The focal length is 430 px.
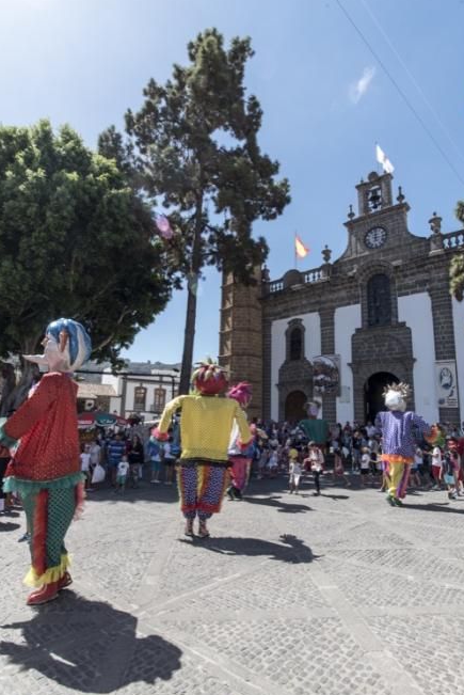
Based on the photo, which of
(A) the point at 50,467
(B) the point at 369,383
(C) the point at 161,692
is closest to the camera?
(C) the point at 161,692

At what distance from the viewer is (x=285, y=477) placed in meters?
13.0

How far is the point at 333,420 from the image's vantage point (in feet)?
65.7

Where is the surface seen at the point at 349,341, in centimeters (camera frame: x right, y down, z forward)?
(552, -30, 2050)

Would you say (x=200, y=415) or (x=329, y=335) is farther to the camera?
(x=329, y=335)

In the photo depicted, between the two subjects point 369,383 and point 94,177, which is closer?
point 94,177

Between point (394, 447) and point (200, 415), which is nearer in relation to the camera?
point (200, 415)

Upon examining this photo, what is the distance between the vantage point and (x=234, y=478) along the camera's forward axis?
8.40m

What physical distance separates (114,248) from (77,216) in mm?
1422

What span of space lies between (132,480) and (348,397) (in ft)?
39.3

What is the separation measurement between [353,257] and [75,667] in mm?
20992

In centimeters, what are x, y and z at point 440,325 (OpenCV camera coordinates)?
(850, -91, 1782)

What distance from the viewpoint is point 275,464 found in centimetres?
1310

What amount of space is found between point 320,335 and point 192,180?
9368mm

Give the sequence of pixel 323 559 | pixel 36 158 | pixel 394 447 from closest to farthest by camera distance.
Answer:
1. pixel 323 559
2. pixel 394 447
3. pixel 36 158

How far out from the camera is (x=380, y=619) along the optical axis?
114 inches

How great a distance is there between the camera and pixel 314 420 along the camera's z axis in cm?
1083

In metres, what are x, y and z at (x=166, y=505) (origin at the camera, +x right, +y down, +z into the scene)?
(-1.14, 2.76, 7.57)

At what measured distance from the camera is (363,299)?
2030 cm

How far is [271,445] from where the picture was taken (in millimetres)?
13404

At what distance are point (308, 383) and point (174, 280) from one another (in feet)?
27.1

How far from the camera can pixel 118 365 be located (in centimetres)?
1826

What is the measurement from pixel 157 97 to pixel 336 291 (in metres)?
11.9
